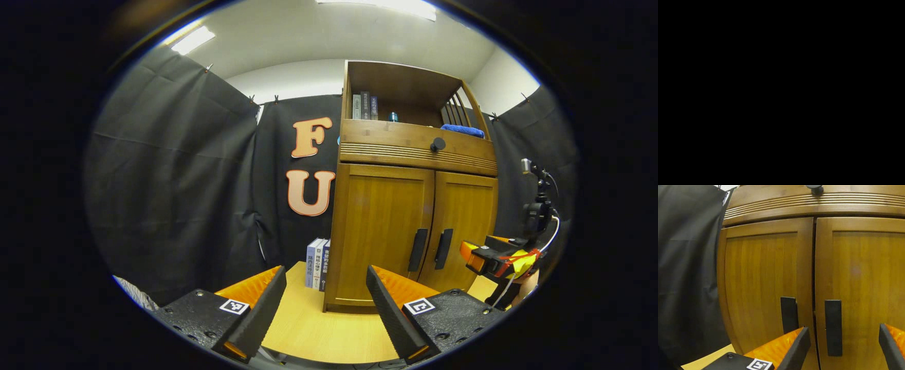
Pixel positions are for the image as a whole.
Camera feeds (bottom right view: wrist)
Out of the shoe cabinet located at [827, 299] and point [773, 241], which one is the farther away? point [773, 241]
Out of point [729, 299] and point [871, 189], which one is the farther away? point [729, 299]
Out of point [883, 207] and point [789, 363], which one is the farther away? point [883, 207]
